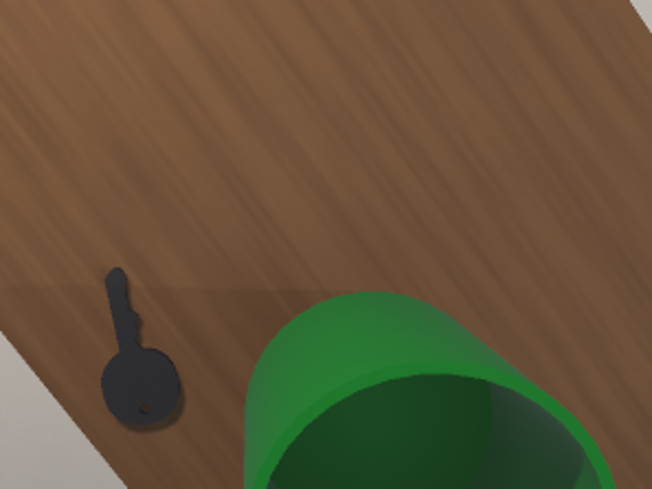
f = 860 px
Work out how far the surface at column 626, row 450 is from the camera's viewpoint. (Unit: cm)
The distance from the camera to the surface at column 626, row 450 is 30.7 cm.
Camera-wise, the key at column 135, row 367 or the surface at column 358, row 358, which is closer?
The key at column 135, row 367 and the surface at column 358, row 358 differ in depth, and the closer of them is the surface at column 358, row 358.
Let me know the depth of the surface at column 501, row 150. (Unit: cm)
Along the camera's viewing axis, the surface at column 501, row 150 is 29.2 cm out.
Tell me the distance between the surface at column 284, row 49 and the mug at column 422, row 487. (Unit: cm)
The distance of the surface at column 284, row 49 from the mug at column 422, row 487 is about 15.5 cm.
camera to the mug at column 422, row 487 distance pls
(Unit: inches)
The camera sees the mug at column 422, row 487 at a depth of 11.7 in.
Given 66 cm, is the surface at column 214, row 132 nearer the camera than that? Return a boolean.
true
